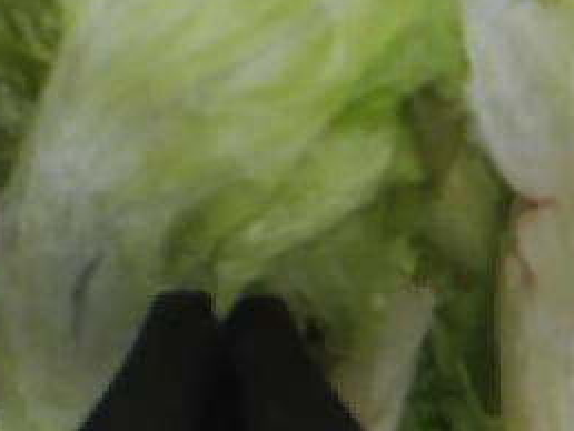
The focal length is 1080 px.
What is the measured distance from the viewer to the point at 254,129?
10.7 cm

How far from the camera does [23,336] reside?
0.118 metres

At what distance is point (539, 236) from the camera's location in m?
0.119

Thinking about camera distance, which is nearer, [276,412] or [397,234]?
[276,412]

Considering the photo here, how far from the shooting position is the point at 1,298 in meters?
0.118

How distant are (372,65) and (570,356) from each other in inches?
1.53

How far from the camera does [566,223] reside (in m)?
0.118

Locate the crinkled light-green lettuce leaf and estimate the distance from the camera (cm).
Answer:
(243, 27), 10.4 cm

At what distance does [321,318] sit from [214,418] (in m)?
0.016

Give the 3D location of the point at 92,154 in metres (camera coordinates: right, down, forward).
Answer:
(-0.020, -0.006, 0.109)

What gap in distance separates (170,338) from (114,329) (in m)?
0.012

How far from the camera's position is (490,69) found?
114 millimetres

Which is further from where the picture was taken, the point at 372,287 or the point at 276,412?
the point at 372,287

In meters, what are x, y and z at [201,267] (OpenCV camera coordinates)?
(-0.009, 0.005, 0.113)

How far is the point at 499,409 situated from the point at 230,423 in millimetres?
36

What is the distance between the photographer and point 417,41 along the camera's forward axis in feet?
0.354

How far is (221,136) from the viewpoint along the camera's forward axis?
0.107m
